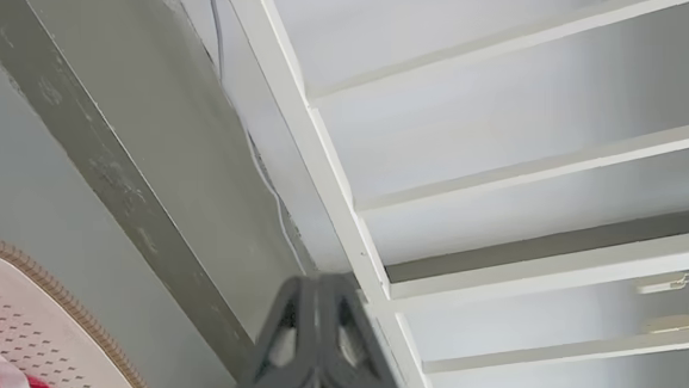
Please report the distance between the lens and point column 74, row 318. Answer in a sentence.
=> As far as I can tell, point column 74, row 318 is 46.1 cm from the camera.
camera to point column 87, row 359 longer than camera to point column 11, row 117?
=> No.
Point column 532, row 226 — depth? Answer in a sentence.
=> Seen from the camera, point column 532, row 226 lies at a depth of 114.6 cm.
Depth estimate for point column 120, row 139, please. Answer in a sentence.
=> Relative to the camera, point column 120, row 139 sits at a depth of 67.9 cm.
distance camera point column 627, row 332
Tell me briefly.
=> The camera depth at point column 627, row 332 is 113.6 cm.
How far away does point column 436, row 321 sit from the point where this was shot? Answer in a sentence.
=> The camera's distance to point column 436, row 321 comes out to 124.0 cm.
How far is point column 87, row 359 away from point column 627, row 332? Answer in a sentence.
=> Measured in 3D, the distance from point column 87, row 359 to point column 627, row 332 is 101.3 cm.
